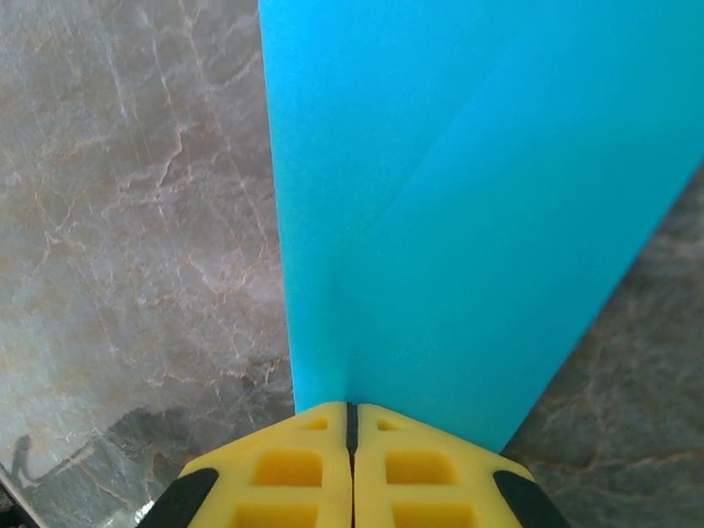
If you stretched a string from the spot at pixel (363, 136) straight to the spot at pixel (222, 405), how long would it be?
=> Straight line: 9.2 cm.
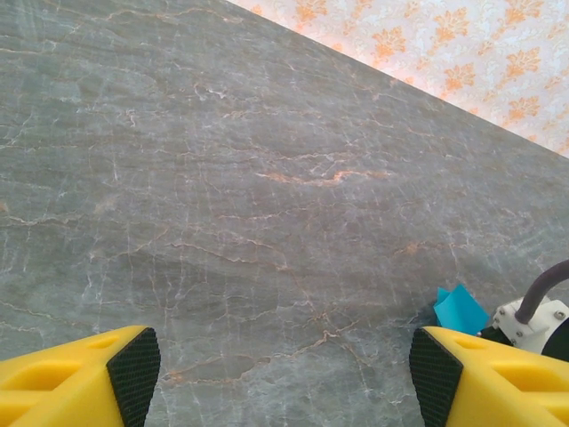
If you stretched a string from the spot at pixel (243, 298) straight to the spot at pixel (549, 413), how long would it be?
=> Straight line: 24.1 cm.
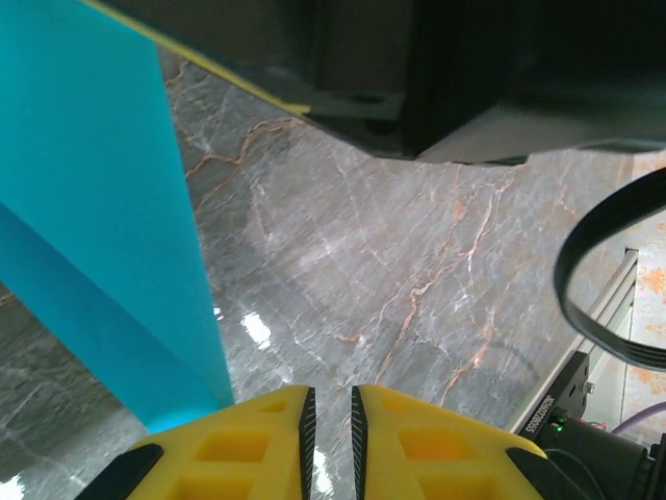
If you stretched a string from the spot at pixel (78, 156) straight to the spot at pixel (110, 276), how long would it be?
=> Straight line: 2.5 cm.
